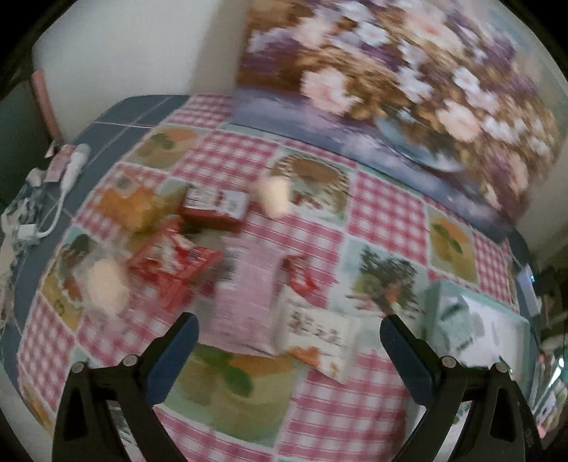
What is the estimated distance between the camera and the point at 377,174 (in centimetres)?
31.7

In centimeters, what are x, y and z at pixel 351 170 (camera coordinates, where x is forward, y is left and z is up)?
(31.0, -9.9, 12.3)

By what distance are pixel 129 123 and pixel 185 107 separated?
13.8cm

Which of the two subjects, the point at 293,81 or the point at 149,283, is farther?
the point at 293,81

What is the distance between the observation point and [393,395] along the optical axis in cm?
17.1

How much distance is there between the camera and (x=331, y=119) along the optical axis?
0.938ft

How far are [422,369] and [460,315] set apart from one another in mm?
202

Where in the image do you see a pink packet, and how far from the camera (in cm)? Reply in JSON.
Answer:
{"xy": [249, 302], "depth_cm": 17.1}

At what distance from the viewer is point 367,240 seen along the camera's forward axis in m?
0.253

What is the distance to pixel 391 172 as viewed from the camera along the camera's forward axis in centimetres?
31.2

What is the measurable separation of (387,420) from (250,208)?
28.7cm

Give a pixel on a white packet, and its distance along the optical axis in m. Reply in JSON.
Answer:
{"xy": [320, 341], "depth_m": 0.176}

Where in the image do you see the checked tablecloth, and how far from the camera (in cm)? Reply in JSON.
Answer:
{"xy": [387, 217], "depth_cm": 27.6}

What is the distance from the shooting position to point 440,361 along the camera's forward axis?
0.198 ft

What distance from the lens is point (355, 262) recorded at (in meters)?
0.237

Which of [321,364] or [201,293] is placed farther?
[201,293]

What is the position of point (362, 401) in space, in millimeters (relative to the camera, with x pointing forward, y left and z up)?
(168, -74, -149)

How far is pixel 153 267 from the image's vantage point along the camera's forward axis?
0.582ft

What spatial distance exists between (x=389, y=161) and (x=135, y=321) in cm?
40.3

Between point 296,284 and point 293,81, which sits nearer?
point 296,284
